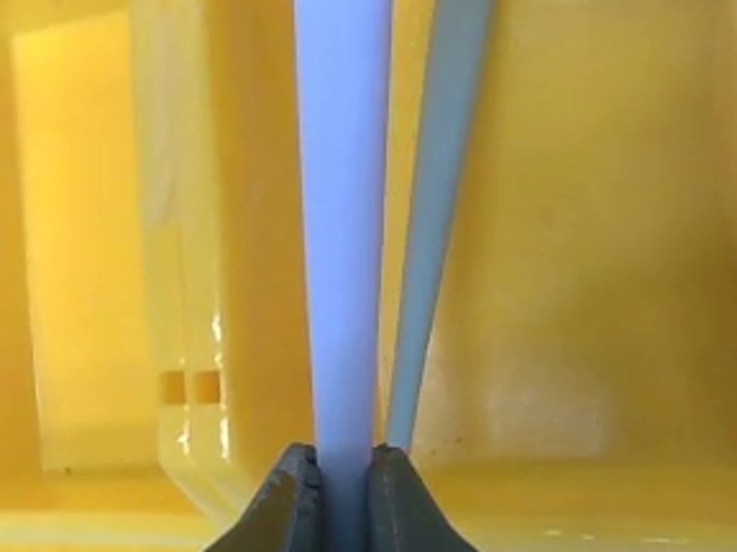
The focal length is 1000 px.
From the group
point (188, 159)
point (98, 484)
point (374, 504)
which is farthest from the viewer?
point (98, 484)

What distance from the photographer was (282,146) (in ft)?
0.757

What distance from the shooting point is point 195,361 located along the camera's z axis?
0.206 metres

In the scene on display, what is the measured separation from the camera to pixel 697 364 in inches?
9.42

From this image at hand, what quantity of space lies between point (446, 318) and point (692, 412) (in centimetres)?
6.6

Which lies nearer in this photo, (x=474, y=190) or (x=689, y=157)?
(x=689, y=157)

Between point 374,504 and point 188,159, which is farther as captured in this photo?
point 188,159

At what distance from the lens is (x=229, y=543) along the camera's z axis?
101mm

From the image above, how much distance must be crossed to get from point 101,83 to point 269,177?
11.3 cm

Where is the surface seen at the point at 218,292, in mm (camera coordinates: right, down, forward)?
(-31, 4, 205)

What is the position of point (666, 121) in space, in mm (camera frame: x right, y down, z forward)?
(72, -37, 244)

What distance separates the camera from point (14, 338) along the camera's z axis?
312 millimetres

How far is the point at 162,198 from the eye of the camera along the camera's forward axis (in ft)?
0.691

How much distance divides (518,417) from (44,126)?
0.578 feet

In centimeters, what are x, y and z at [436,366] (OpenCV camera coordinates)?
(1.8, 2.4, 26.5)

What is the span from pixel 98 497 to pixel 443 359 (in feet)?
0.347

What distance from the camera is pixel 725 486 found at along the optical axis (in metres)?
0.222

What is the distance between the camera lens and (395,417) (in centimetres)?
22.8

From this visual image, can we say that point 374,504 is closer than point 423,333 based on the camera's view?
Yes

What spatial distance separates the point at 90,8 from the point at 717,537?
22.9 cm

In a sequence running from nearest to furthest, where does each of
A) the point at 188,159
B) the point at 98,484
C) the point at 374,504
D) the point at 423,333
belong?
the point at 374,504
the point at 188,159
the point at 423,333
the point at 98,484

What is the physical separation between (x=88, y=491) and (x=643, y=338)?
0.160 metres

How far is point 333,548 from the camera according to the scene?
0.124 meters
